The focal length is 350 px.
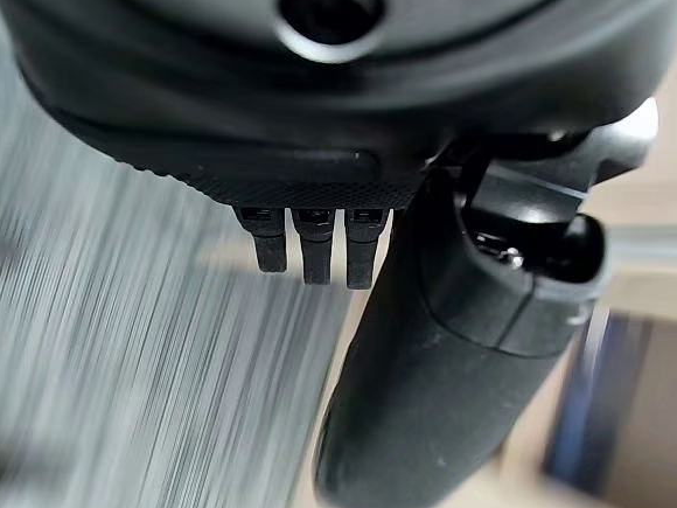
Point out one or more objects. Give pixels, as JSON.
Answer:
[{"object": "dark blue folder", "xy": [583, 410]}]

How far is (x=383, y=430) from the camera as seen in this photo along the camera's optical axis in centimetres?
7.2

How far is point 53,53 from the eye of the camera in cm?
5.0

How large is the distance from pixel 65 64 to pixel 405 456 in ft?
0.294

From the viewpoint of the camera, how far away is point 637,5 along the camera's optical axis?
0.132 ft

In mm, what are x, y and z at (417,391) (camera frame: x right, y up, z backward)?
(15, -26, -64)

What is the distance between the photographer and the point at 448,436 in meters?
0.068

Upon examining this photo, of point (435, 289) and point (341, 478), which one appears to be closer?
point (435, 289)

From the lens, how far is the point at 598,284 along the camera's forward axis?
0.177ft

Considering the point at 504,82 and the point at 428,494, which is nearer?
the point at 504,82

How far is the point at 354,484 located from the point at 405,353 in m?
0.044

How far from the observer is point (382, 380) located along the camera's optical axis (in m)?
0.069

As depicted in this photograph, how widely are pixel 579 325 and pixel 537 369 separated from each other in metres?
0.010

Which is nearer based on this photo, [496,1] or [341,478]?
[496,1]

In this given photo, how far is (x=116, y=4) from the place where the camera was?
45mm

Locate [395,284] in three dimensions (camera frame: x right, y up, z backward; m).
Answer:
(0.010, -0.006, -0.064)

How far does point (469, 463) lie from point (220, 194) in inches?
3.23

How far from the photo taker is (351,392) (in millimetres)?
79
